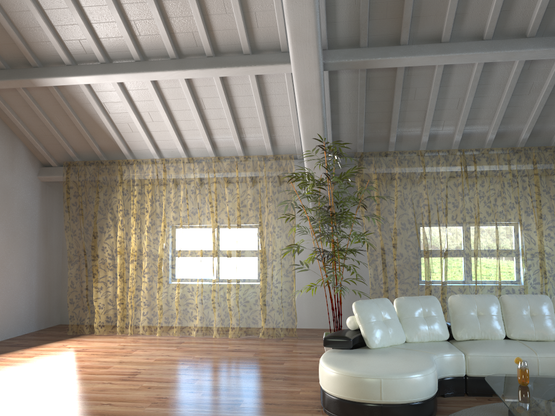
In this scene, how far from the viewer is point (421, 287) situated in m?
11.9

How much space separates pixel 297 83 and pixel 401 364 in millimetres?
2957

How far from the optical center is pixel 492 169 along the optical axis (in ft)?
38.2

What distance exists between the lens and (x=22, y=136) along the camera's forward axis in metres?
7.16

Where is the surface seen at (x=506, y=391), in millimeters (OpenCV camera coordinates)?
(1524, 1225, 3271)

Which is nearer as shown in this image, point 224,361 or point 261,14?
point 261,14

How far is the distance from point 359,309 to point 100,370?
277cm

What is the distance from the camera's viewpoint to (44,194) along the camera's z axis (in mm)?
7768

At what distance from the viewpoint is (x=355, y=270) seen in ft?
18.8

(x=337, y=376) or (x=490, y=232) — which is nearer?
(x=337, y=376)

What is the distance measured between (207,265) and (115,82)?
9654 millimetres

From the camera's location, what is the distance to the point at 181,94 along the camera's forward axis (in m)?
6.22

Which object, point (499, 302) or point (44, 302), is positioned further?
point (44, 302)

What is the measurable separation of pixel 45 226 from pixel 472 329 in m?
6.42

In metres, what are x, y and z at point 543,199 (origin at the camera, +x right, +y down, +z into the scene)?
(6.17, -0.21, 11.43)

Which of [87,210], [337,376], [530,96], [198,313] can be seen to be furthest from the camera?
[87,210]

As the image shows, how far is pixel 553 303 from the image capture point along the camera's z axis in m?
4.67

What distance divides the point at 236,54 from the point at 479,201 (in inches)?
327

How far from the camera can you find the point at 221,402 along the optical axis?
13.2ft

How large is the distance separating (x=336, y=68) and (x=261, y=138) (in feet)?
6.04

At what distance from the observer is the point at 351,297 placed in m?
7.53

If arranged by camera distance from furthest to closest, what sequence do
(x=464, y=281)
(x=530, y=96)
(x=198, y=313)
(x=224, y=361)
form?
(x=198, y=313), (x=464, y=281), (x=530, y=96), (x=224, y=361)

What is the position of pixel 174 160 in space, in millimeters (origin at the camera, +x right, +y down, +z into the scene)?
(-3286, -1519, 15665)
